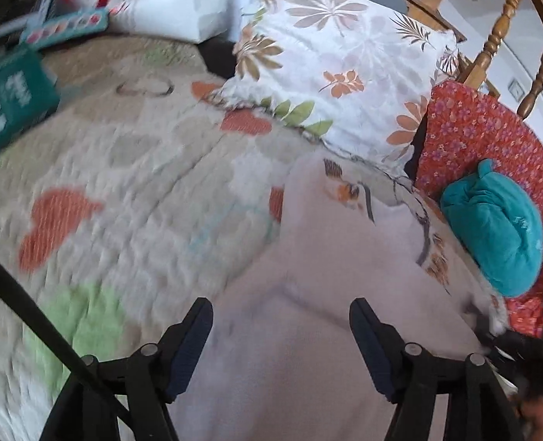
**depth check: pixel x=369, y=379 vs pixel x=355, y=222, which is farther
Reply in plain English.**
Pixel x=355, y=222, by depth.

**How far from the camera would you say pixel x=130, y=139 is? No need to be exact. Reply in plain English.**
Looks like 24 centimetres.

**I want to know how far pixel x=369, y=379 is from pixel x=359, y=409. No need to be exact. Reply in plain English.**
Around 3 centimetres, point to point.

